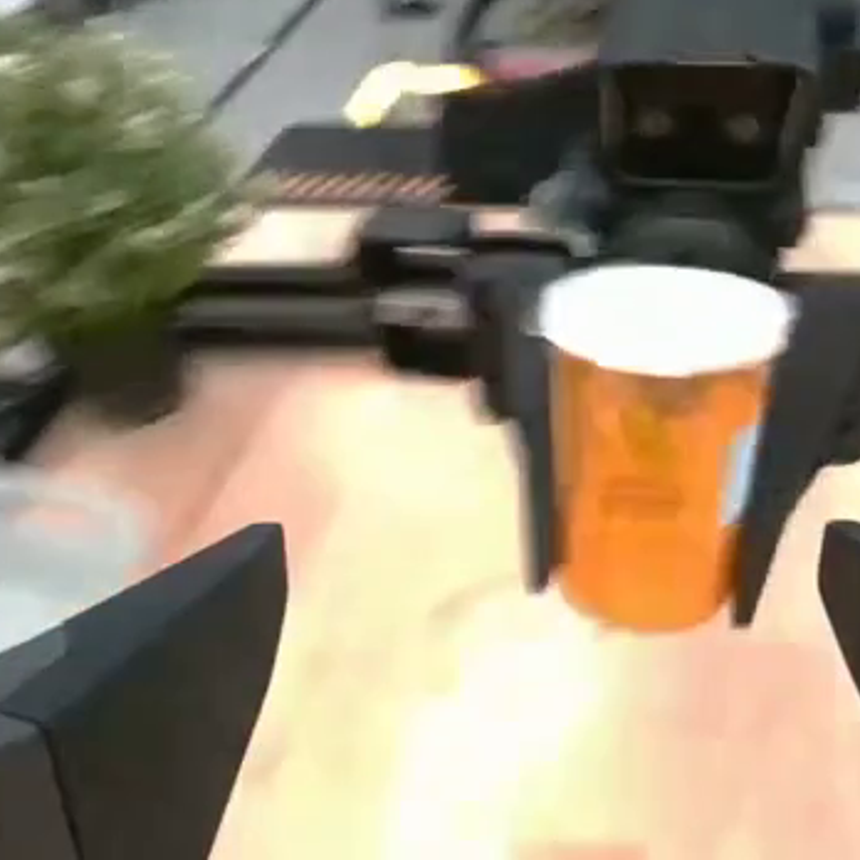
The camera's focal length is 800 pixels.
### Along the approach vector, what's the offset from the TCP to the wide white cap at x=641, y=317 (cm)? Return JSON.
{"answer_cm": 4}

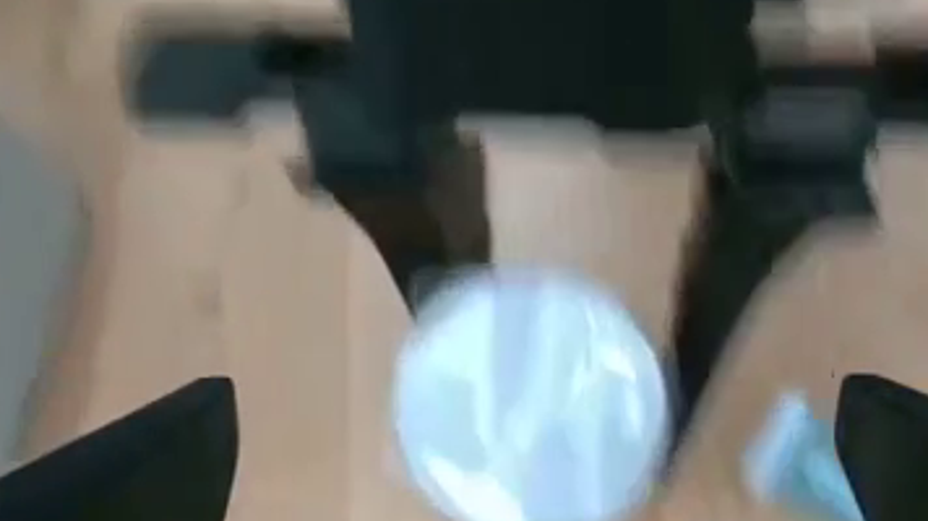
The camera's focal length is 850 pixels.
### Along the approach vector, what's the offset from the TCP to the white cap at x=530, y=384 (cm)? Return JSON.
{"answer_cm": 3}

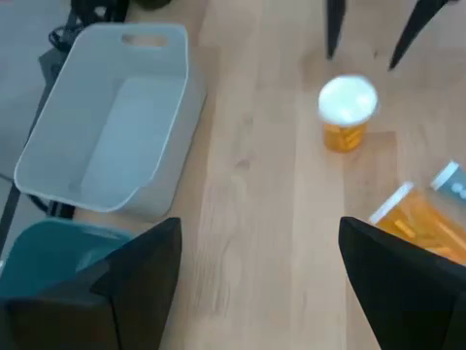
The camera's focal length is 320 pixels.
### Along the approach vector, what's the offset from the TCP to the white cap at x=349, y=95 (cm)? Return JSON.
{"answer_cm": 16}

